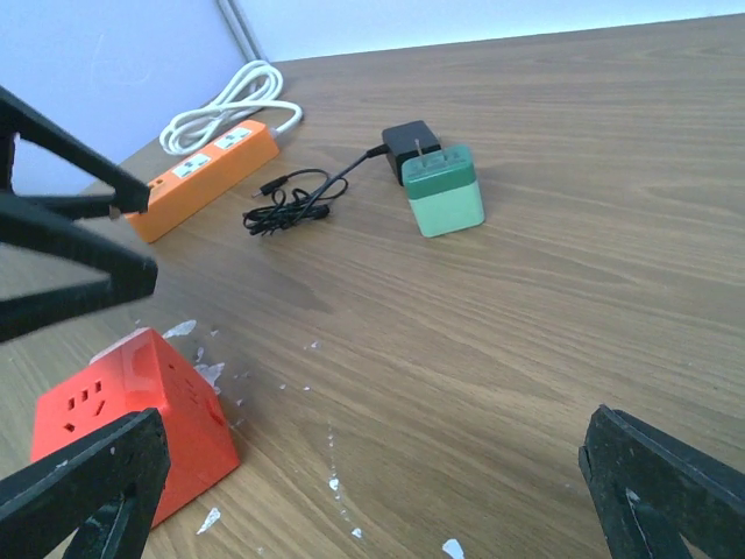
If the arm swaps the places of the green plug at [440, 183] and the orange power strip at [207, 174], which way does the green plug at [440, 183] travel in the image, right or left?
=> Left.
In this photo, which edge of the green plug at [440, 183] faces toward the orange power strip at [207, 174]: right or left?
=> Left.
